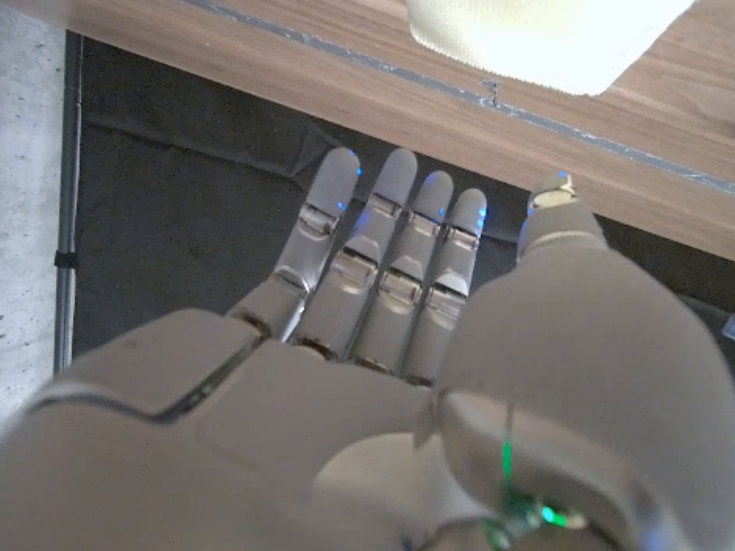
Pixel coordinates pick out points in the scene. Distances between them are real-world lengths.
**Between the spot at (214, 95) and the spot at (14, 128), what's the distance? Roughly is fine. Say it as you would aloud.**
Eleven inches.

**How far back from the lens is the spot at (667, 111)? Roughly is fine. Say it as you would aloud.**
Eight inches.

**Find the distance between the spot at (667, 111) and the spot at (124, 269). Roughly is fine. Say it as you would aloud.**
Twenty-nine inches.

**What's the z-distance of the spot at (264, 52) from the camera? Roughly is fine. Say it as you would aloud.**
Thirteen inches.

**Tell me how far into the scene the spot at (14, 128) sits, measured from the camera. Roughly is fine. Say it as you would aloud.**
Twenty-two inches.

**If I'm looking through this camera, how far away is the spot at (214, 95)? Roughly is fine. Say it as you would aloud.**
Twenty-two inches.

